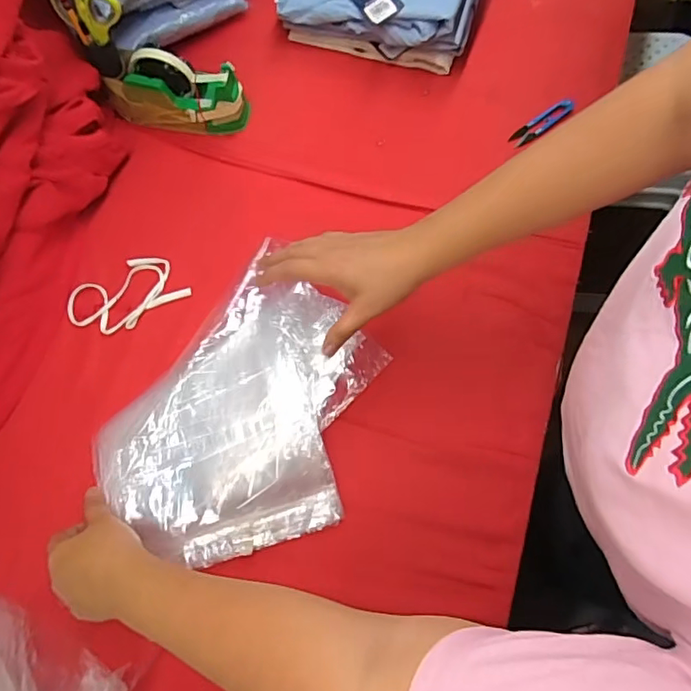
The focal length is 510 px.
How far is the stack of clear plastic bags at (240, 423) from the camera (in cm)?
57.1
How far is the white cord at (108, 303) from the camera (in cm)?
64.4
